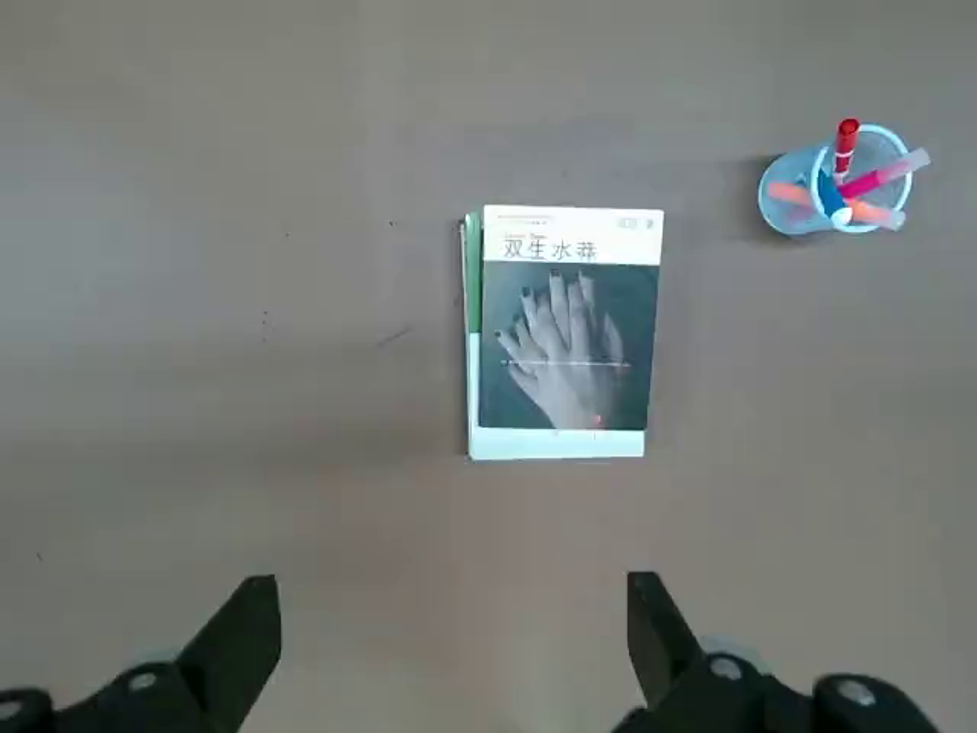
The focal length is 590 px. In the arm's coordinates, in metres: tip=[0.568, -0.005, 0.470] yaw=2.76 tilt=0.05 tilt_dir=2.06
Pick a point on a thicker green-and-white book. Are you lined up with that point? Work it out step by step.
Thicker green-and-white book: pixel (472, 344)
Going straight down, the gripper lands at: (467, 361)
Gap right in the image ≈ 0.005 m
Gap up in the image ≈ 0.017 m
Image right, in the arm's axes = (cos(yaw), sin(yaw)) = (cos(2.76), sin(2.76)) = (-0.928, 0.372)
Image up, in the arm's axes = (-sin(yaw), cos(yaw)) = (-0.372, -0.928)
Move = gap right · image right + gap up · image up = 0.005 · (-0.928, 0.372) + 0.017 · (-0.372, -0.928) = (-0.011, -0.014) m
Target = tip + move = (0.568, -0.005) + (-0.011, -0.014) = (0.557, -0.019) m
Distance to move = √((-0.011)² + (-0.014)²) = 0.018 m
Lined up (within 0.02 m)? 0.018 < 0.02, so yes
